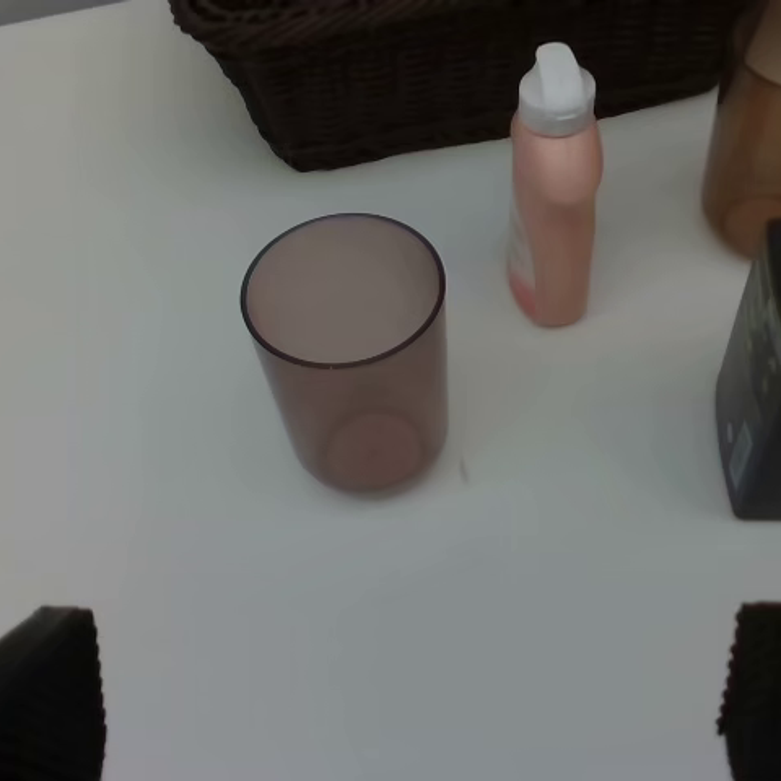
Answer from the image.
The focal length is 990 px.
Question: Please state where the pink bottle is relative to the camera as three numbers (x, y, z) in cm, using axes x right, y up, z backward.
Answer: (6.8, 8.8, -37.4)

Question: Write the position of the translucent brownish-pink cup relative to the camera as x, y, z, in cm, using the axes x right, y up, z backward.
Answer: (-1.3, 3.6, -38.2)

